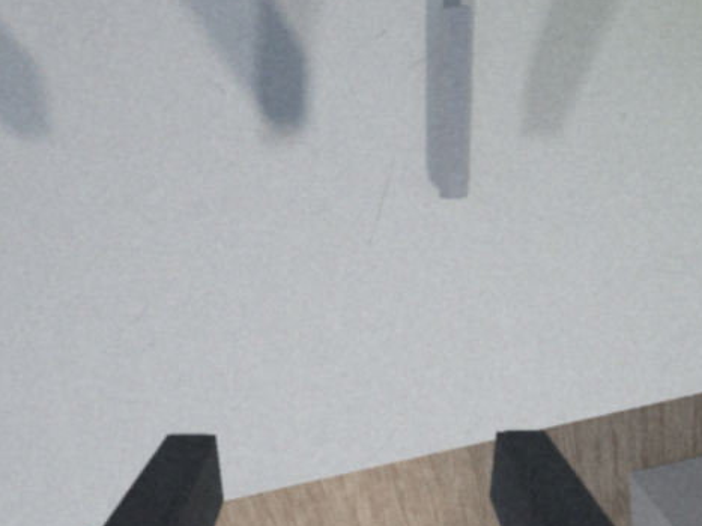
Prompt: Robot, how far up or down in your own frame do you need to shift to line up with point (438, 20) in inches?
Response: That's 4.0 inches up, gripper frame.

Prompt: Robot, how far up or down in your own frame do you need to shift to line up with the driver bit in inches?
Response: That's 3.2 inches up, gripper frame.

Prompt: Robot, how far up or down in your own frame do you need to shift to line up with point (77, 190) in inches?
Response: That's 2.2 inches up, gripper frame.

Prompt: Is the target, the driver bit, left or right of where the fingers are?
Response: The answer is right.

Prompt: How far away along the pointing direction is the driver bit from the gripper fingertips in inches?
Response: Estimated 2.2 inches.

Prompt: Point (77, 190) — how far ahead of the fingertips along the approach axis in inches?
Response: Something like 2.5 inches.

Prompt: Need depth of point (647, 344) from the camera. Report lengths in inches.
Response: Roughly 7.1 inches.

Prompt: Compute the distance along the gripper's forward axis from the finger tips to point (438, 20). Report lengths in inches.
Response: Estimated 2.5 inches.

